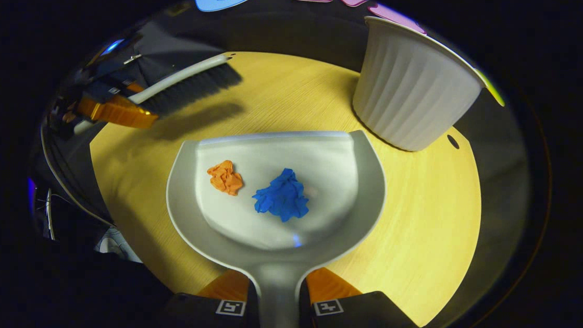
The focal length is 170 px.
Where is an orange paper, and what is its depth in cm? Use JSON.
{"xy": [226, 179], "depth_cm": 15.8}
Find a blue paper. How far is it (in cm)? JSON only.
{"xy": [280, 198], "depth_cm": 14.9}
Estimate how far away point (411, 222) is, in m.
0.136
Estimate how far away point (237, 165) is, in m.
0.165
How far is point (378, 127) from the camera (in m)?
0.180
